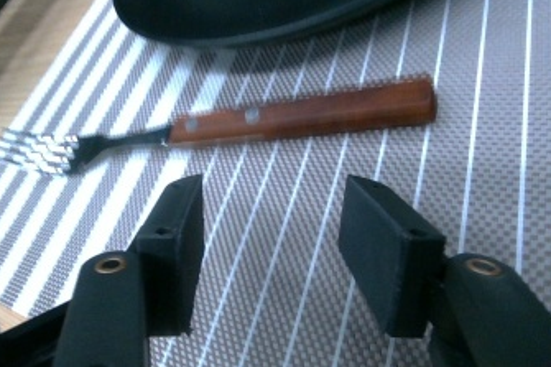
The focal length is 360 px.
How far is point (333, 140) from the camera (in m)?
0.129
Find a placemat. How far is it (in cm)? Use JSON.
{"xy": [486, 168], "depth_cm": 10.4}
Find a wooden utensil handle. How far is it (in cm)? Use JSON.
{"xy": [397, 104], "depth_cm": 11.5}
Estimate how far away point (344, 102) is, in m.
0.124
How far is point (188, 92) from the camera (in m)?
0.174
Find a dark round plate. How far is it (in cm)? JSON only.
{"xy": [183, 18], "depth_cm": 18.5}
